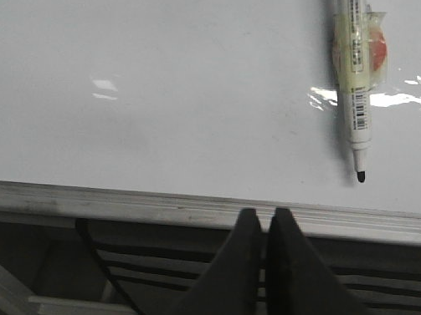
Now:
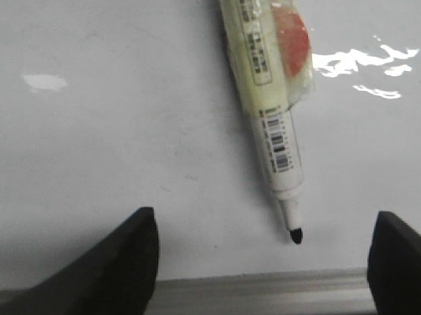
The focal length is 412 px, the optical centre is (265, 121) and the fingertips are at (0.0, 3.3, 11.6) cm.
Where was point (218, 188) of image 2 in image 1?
[310, 142]
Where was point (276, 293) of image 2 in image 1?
[339, 220]
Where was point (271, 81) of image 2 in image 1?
[362, 70]
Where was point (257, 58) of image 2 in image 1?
[355, 55]
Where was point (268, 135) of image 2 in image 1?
[354, 104]
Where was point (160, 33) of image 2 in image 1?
[289, 36]
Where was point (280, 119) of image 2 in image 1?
[364, 95]
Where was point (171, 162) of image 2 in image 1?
[282, 120]
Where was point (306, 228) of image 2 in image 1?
[367, 175]
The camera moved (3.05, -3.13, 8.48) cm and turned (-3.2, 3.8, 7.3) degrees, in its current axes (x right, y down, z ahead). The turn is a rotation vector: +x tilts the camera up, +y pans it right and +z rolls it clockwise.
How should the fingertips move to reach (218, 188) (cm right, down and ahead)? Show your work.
Match in image 1: (310, 142)
Lens distortion: small
Corrected for the turn = (310, 142) rotated by (3.2, -3.8, -7.3) degrees = (283, 115)
Disparity in y = 115 - 188 = -73 px
Pixels from centre = 115 - 121 = -6 px
Depth = (focal length · move down - pixels from centre · move ahead) / disparity = (412 · (-3.13) - (-6) · 8.48) / (-73) = (-1289.56 - (-50.88)) / (-73) = -1238.68 / (-73) = 17.0 cm
Right of the camera = (x - centre x) · depth / focal length = (218 - 265) · 17.0 / 412 = -1.9 cm
Down from the camera = (y - centre y) · depth / focal length = (188 - 121) · 17.0 / 412 = 2.8 cm
Offset = (right, down, depth) - fingertips = (-1.9, 2.8, 17.0) - (0.0, 3.3, 11.6) = (-1.9, -0.5, 5.4) cm
Is that point where the fingertips would close? no
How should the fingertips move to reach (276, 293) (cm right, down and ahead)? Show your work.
Match in image 1: (339, 220)
Lens distortion: small
Corrected for the turn = (339, 220) rotated by (3.2, -3.8, -7.3) degrees = (321, 187)
Disparity in y = 187 - 293 = -106 px
Pixels from centre = 187 - 121 = 66 px
Depth = (focal length · move down - pixels from centre · move ahead) / disparity = (412 · (-3.13) - 66 · 8.48) / (-106) = (-1289.56 - 559.68) / (-106) = -1849.24 / (-106) = 17.4 cm
Right of the camera = (x - centre x) · depth / focal length = (276 - 265) · 17.4 / 412 = 0.5 cm
Down from the camera = (y - centre y) · depth / focal length = (293 - 121) · 17.4 / 412 = 7.3 cm
Offset = (right, down, depth) - fingertips = (0.5, 7.3, 17.4) - (0.0, 3.3, 11.6) = (0.5, 4.0, 5.8) cm
Is that point where the fingertips would close? no
